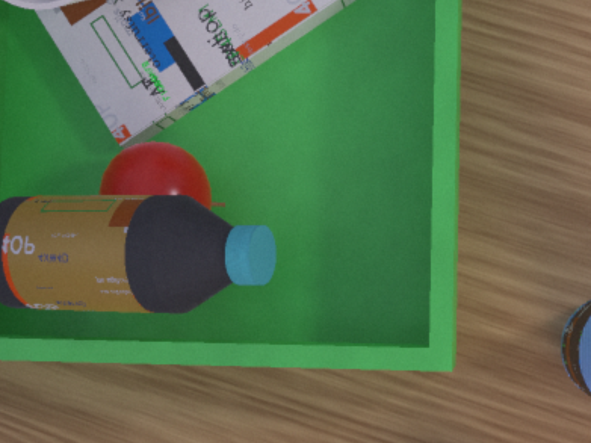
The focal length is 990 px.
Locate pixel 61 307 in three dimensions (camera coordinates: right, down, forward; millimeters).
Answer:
(-122, 45, 532)

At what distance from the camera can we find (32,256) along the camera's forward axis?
515 millimetres

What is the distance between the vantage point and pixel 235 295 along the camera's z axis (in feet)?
1.998

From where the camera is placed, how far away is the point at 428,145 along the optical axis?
1.954 feet

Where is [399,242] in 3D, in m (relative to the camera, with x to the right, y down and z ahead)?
(0.063, 0.013, 0.593)

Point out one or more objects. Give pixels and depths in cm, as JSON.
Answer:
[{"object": "book", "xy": [206, 6], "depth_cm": 61.0}, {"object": "bottle", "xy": [117, 253], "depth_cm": 49.4}]

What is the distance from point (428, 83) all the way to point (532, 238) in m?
0.113

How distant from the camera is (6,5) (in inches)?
25.69

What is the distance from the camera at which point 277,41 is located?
60.3 cm

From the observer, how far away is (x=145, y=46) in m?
0.614

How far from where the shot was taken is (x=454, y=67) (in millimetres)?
525

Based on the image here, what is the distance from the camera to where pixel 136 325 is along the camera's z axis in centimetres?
61.9
